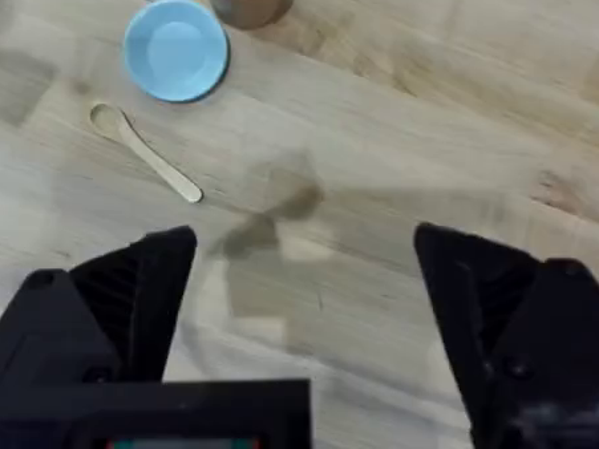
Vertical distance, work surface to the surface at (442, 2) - 0mm
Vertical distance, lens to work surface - 387mm
